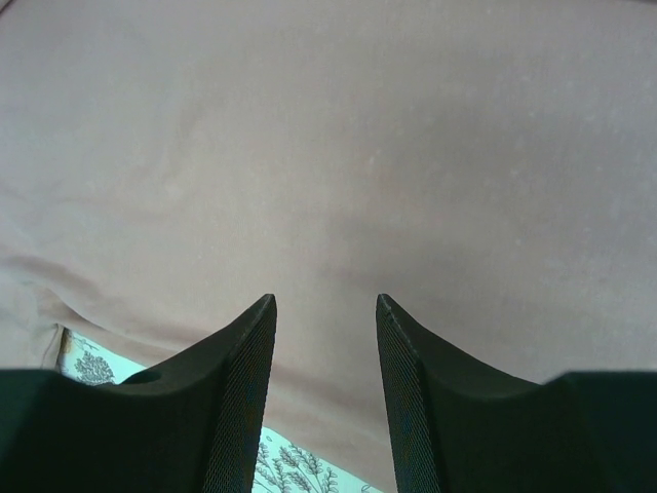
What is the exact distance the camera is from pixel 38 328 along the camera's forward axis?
0.331 metres

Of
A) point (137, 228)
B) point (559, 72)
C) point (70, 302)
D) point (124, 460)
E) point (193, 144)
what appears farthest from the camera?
point (70, 302)

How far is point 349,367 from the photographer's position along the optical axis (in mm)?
213

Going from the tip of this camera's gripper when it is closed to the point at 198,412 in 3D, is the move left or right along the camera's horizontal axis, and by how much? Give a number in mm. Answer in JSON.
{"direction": "left", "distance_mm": 19}

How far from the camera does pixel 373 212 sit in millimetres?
187

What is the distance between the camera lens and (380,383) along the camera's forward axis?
8.18 inches

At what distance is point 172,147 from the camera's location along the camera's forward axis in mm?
226

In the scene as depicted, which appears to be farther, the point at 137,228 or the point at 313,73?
the point at 137,228

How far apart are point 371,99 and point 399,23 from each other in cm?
3.1

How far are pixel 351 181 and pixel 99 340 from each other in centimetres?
23.6

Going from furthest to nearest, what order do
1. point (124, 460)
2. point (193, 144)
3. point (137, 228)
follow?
point (137, 228) → point (193, 144) → point (124, 460)

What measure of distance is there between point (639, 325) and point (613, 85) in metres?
0.090

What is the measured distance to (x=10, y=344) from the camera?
1.170 feet

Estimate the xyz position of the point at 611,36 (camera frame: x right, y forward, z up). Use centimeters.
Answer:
(9.7, 13.7, 7.4)

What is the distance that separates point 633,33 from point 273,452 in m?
0.269

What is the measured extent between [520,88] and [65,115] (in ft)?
0.873

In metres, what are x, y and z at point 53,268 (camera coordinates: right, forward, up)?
(-0.208, 0.302, -0.013)

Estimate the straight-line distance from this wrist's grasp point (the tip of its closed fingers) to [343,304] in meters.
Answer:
0.057

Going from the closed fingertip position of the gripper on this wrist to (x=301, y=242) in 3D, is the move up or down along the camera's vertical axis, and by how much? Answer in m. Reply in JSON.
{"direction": "up", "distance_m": 0.023}

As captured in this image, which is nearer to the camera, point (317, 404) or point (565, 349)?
point (565, 349)

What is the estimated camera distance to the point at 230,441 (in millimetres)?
81

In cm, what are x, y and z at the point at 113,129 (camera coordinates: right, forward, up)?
(-13.0, 24.2, 7.3)

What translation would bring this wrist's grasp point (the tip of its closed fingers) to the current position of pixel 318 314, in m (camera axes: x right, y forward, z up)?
(-0.004, 0.064, -0.014)

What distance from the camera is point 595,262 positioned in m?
0.155

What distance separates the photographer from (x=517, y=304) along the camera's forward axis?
17.0cm

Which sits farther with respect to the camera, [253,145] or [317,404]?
[317,404]

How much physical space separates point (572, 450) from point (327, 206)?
168 millimetres
